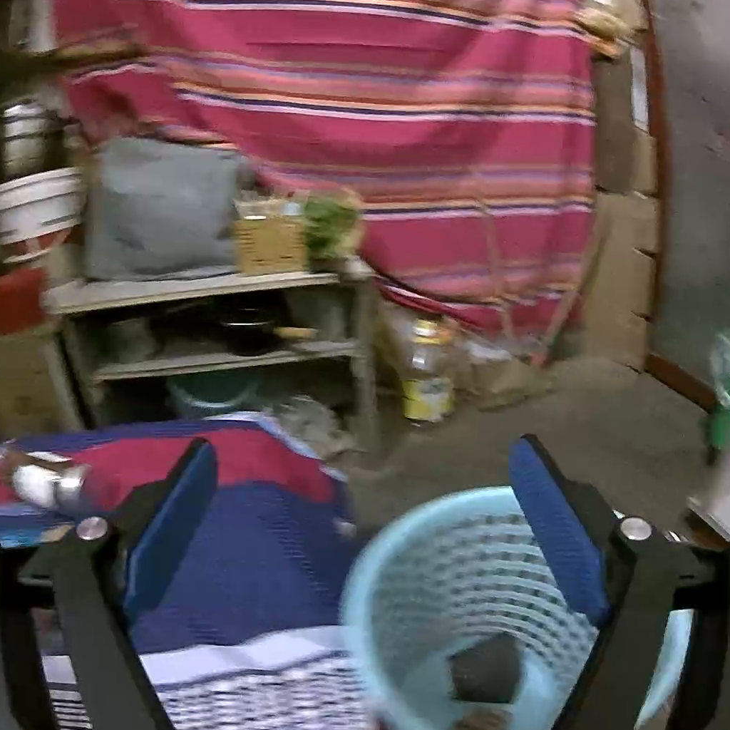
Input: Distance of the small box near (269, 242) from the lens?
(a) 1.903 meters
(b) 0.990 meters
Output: (b)
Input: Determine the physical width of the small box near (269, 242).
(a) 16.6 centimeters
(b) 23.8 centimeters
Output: (a)
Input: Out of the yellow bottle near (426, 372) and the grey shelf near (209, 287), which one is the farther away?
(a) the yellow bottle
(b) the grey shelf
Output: (a)
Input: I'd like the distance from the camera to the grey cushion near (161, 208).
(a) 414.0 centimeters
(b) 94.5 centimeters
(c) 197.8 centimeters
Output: (b)
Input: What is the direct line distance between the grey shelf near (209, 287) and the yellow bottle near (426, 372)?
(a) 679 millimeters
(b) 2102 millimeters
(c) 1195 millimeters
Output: (a)
